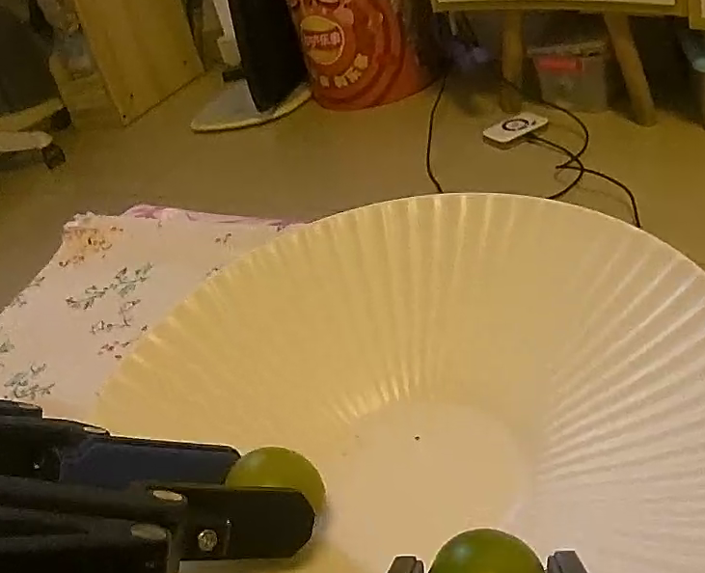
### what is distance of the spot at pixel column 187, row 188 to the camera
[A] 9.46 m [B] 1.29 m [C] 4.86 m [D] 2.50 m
[B] 1.29 m

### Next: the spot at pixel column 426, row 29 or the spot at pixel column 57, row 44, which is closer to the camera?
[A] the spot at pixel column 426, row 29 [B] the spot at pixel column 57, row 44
[A] the spot at pixel column 426, row 29

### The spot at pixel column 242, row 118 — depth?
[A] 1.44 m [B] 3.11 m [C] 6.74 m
[A] 1.44 m

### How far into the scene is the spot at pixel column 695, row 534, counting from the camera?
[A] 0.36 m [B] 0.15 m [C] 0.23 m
[B] 0.15 m

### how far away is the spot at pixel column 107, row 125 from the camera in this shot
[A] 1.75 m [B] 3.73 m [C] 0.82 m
[A] 1.75 m

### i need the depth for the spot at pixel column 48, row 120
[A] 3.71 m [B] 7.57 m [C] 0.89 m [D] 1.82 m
[D] 1.82 m

